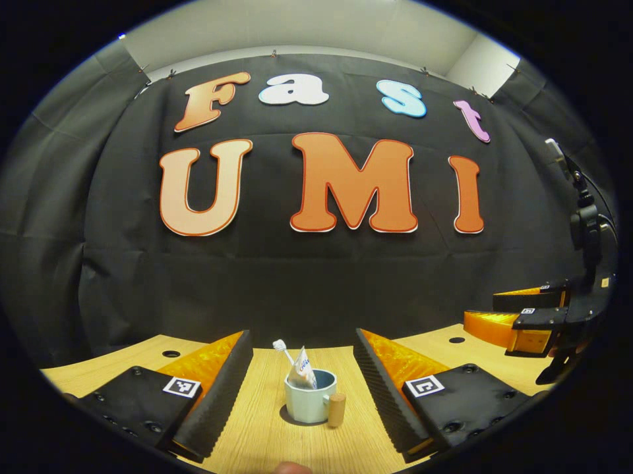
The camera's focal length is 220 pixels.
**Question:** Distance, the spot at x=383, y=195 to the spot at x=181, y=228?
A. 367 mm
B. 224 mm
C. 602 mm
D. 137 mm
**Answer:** C

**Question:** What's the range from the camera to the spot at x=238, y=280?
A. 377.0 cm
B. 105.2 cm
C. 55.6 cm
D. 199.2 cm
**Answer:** C

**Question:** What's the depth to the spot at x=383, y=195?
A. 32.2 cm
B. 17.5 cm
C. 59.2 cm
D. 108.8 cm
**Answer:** C

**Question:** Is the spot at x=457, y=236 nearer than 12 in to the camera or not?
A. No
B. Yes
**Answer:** A

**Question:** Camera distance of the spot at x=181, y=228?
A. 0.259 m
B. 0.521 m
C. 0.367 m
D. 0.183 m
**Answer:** B

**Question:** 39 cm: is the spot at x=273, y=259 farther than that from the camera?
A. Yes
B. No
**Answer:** A

